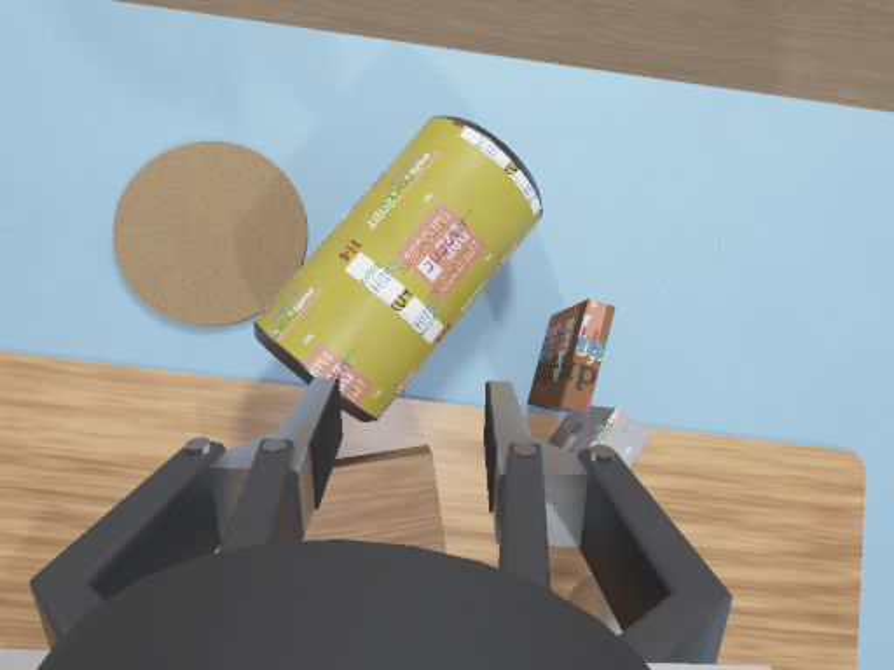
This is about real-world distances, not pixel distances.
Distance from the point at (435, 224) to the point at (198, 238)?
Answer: 5.0 in.
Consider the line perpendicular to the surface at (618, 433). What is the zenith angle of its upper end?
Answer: 0°.
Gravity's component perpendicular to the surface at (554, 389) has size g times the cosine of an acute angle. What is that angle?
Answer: 90°.
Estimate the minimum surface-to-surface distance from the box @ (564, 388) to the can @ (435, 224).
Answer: 1.4 in.
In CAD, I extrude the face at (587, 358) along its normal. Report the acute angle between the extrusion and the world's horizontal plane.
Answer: 90°.
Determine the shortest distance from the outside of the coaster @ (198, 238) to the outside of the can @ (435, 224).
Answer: 0.7 in.
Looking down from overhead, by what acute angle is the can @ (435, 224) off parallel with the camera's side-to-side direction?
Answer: 51°.
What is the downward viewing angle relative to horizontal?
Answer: 83°.
